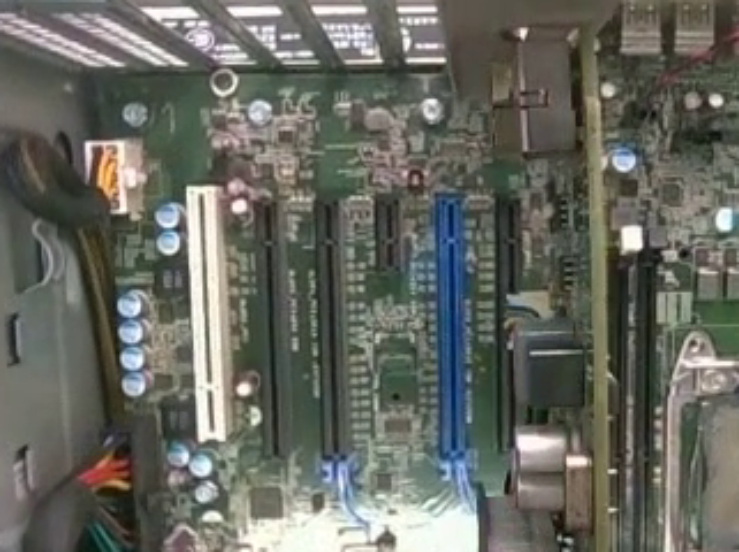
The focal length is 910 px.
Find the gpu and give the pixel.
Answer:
(588,339)

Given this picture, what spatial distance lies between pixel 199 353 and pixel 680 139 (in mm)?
179

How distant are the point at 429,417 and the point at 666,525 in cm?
9.5

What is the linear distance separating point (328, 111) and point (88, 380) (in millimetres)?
122

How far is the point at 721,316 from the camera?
310 mm

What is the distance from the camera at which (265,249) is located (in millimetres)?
313

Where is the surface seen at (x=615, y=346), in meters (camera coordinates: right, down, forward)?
(0.086, 0.025, 0.309)

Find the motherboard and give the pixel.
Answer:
[369,385]

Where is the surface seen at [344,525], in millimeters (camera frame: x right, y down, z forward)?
(-8, 89, 323)

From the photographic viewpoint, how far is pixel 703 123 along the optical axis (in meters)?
0.31

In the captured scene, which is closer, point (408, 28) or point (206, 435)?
point (408, 28)

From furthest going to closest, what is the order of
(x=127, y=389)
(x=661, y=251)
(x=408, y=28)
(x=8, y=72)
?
(x=127, y=389)
(x=661, y=251)
(x=8, y=72)
(x=408, y=28)

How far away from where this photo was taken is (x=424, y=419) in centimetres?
31.9

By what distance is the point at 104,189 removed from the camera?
0.29 meters

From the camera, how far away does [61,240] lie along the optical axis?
30.1 centimetres

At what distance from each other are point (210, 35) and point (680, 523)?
22.6 cm

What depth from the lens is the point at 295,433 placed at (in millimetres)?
322

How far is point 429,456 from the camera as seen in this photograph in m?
0.32

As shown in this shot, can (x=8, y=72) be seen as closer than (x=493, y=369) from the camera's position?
Yes
